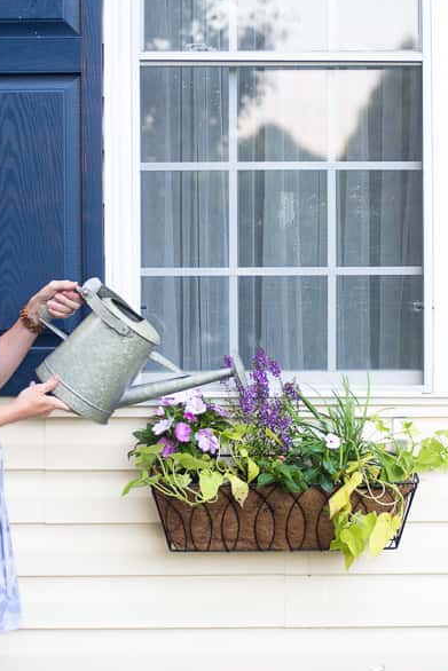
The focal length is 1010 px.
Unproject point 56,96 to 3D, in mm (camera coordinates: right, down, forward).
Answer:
(-433, -618, 2598)

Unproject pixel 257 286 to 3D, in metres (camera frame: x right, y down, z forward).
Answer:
(0.09, -0.13, 2.71)

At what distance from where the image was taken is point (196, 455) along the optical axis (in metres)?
2.48

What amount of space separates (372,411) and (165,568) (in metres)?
0.68

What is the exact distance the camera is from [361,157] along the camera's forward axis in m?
2.68

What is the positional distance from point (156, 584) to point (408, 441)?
0.75 metres

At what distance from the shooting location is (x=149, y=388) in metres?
2.37

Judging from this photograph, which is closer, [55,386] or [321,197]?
[55,386]

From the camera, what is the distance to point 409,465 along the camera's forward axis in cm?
250

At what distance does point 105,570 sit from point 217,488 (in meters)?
0.45

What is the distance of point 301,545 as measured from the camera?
2549 mm

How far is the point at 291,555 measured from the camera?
265cm

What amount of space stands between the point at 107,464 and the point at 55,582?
33 cm

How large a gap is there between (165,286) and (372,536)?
2.77 feet

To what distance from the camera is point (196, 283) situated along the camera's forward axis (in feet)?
8.88

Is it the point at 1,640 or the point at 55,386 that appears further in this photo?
the point at 1,640

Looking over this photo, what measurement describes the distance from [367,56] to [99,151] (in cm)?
75

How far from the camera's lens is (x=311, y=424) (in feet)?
8.60

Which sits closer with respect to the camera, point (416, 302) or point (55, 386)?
point (55, 386)

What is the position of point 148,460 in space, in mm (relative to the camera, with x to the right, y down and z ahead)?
(-185, 309, 2526)

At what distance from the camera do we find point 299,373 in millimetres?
2706
